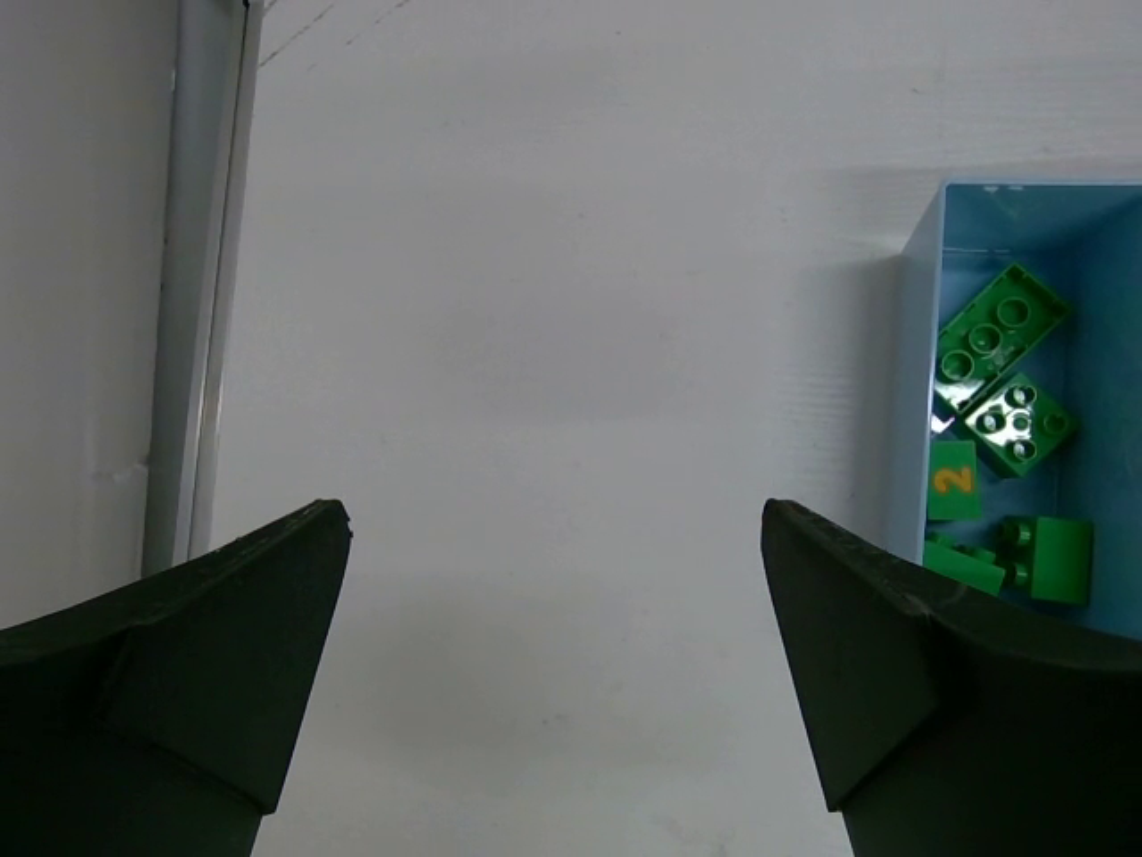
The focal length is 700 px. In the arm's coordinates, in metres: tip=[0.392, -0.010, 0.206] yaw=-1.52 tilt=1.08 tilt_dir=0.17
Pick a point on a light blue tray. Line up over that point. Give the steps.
Light blue tray: pixel (1073, 231)
Spot straight below the gripper: (650, 539)
Offset right in the picture ≈ 0.177 m
Offset up in the picture ≈ 0.119 m
Picture right, in the arm's axes = (cos(yaw), sin(yaw)) = (cos(-1.52), sin(-1.52)) = (0.051, -0.999)
Picture up, in the arm's axes = (-sin(yaw), cos(yaw)) = (0.999, 0.051)
Move = offset right × picture right + offset up × picture up = 0.177 × (0.051, -0.999) + 0.119 × (0.999, 0.051) = (0.128, -0.171) m
Goal = tip + move = (0.392, -0.010) + (0.128, -0.171) = (0.520, -0.181) m
Length of the move = √(0.128² + (-0.171)²) = 0.214 m
Lined up already (within 0.02 m)? 0.214 ≥ 0.02, so no
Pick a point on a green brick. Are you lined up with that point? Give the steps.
Green brick: pixel (953, 474)
Spot straight below the gripper: (650, 539)
Offset right in the picture ≈ 0.125 m
Offset up in the picture ≈ 0.024 m
Picture right, in the arm's axes = (cos(yaw), sin(yaw)) = (cos(-1.52), sin(-1.52)) = (0.051, -0.999)
Picture up, in the arm's axes = (-sin(yaw), cos(yaw)) = (0.999, 0.051)
Move = offset right × picture right + offset up × picture up = 0.125 × (0.051, -0.999) + 0.024 × (0.999, 0.051) = (0.030, -0.124) m
Goal = tip + move = (0.392, -0.010) + (0.030, -0.124) = (0.422, -0.134) m
Length of the move = √(0.030² + (-0.124)²) = 0.128 m
Lined up (within 0.02 m)? 0.128 ≥ 0.02, so no
